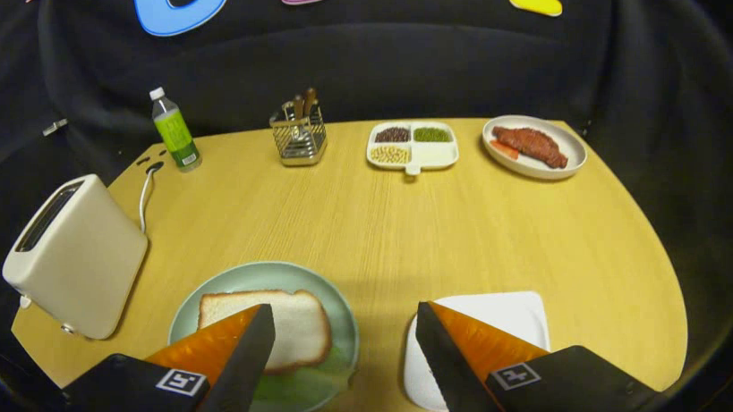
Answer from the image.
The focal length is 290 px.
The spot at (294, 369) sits 0.215 meters from the camera.
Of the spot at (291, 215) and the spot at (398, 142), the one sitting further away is the spot at (398, 142).
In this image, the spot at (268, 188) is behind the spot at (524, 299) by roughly 0.220 meters.
